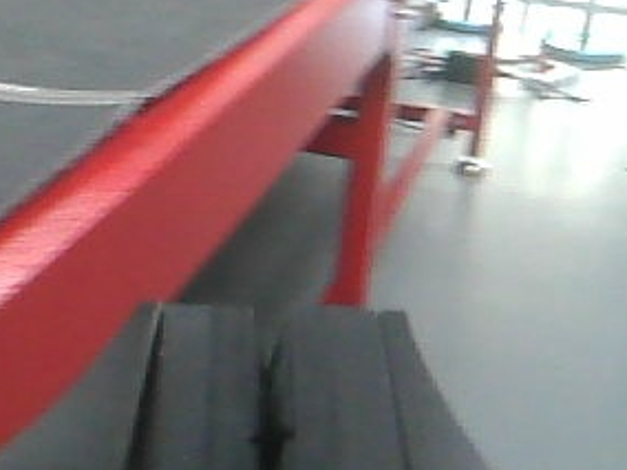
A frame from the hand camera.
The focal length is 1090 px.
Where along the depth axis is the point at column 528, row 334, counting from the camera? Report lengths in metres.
1.987 metres
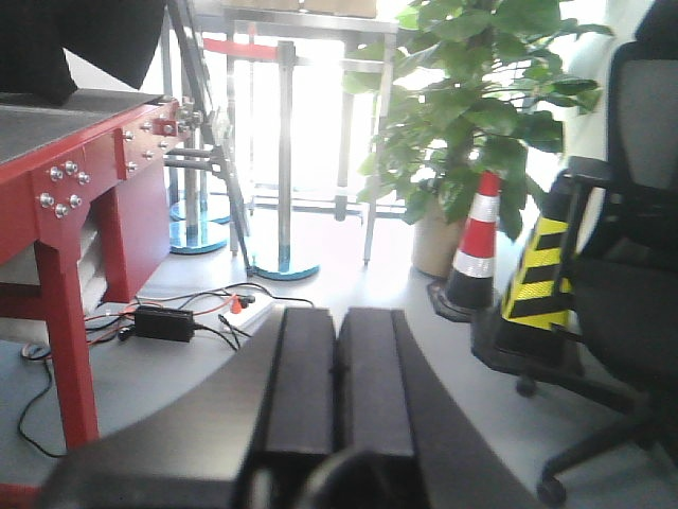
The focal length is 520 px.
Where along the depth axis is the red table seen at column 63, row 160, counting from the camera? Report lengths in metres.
0.716 metres
